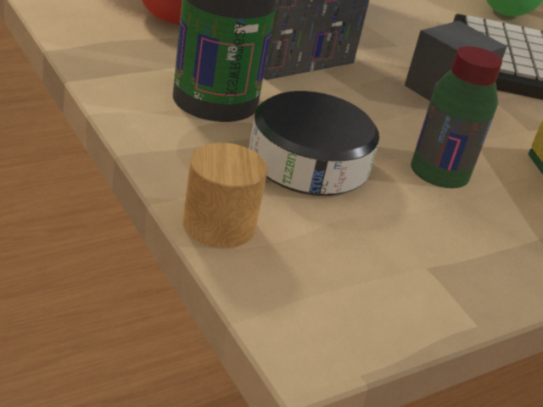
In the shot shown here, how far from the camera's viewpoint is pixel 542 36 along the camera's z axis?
0.78 meters

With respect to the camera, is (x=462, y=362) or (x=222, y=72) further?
(x=222, y=72)

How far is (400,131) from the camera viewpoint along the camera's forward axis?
2.015 feet

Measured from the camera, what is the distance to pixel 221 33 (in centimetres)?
54.0

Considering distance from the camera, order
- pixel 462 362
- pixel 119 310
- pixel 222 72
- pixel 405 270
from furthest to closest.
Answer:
pixel 119 310
pixel 222 72
pixel 405 270
pixel 462 362

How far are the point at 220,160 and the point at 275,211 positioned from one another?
0.206ft

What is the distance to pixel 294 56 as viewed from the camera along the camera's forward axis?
648 mm

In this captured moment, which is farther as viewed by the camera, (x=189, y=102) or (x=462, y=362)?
(x=189, y=102)

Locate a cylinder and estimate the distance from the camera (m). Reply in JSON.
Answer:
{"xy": [223, 194], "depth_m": 0.444}

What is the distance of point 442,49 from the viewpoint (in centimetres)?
63.8

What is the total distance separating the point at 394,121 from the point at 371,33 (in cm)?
16.3

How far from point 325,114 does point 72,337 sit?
0.87 m

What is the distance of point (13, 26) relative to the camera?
2.256ft

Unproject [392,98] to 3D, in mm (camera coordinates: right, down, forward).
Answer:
(98, -85, 655)

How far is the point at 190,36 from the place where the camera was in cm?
55.2

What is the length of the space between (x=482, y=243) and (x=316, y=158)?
120 mm

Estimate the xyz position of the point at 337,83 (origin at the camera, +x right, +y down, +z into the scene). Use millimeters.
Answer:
(54, -98, 661)

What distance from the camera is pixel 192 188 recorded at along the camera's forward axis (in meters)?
0.46
